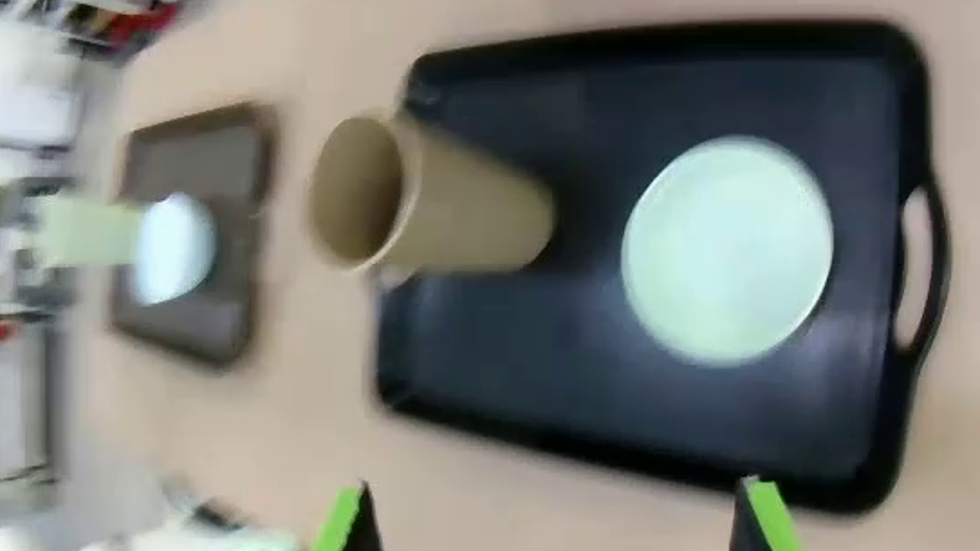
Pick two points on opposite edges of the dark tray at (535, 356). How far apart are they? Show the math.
Real size ≈ 28.9 cm
Opposite edges: (643, 472), (694, 27)
Size in pixels = √((694 - 643)² + (472 - 27)²) = 448 px
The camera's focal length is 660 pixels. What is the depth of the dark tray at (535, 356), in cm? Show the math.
Distance = focal length · real size / size in pixels = 660 · 28.9 / 448 = 42.6 cm
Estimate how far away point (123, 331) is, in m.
0.76
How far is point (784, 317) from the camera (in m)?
0.32
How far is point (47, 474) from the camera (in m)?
3.33
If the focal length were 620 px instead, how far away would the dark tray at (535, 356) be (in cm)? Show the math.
Distance = focal length · real size / size in pixels = 620 · 28.9 / 448 = 40.0 cm
